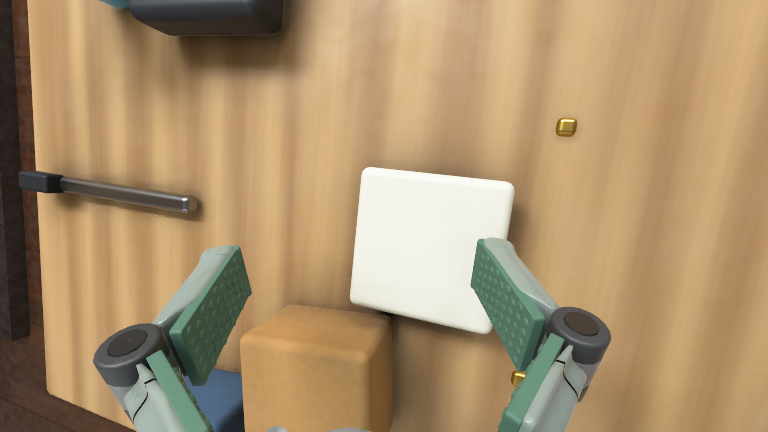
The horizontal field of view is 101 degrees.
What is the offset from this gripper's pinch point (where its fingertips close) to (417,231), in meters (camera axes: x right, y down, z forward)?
(0.027, -0.012, 0.042)

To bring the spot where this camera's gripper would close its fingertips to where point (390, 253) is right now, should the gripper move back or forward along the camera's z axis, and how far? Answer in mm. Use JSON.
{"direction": "forward", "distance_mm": 48}

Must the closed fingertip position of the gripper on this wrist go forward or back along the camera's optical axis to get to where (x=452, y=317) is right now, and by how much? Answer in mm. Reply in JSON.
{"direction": "forward", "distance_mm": 42}

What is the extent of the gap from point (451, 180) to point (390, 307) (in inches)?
3.20

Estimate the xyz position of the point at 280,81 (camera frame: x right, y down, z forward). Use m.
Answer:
(-0.071, -0.092, 0.218)

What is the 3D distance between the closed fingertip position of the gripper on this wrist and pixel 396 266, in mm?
52

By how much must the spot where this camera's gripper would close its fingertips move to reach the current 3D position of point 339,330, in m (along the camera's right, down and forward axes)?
(-0.018, 0.048, 0.054)

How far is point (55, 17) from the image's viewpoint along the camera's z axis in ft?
0.887

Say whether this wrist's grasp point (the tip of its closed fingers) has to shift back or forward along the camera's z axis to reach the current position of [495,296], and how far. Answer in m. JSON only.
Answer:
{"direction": "back", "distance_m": 0.018}

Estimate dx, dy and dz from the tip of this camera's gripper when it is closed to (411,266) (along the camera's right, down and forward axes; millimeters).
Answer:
(24, 8, 46)

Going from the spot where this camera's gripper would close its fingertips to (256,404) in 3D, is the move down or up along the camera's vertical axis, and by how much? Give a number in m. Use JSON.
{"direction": "down", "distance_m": 0.088}

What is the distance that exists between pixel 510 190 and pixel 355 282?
0.102 meters

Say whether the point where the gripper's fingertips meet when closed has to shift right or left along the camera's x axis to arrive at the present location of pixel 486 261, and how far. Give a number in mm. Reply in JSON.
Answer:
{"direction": "right", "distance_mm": 48}

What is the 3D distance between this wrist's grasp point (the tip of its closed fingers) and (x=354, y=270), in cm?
5.9

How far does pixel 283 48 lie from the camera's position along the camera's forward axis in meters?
0.214

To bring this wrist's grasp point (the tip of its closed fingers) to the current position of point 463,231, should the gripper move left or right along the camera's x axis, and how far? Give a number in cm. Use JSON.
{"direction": "right", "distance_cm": 5.1}

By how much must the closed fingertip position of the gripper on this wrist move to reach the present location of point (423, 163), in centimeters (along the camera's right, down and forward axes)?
(3.3, -5.3, 6.2)

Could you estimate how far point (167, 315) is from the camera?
0.093 metres

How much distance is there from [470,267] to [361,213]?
2.68 inches

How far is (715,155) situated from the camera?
15.6 cm
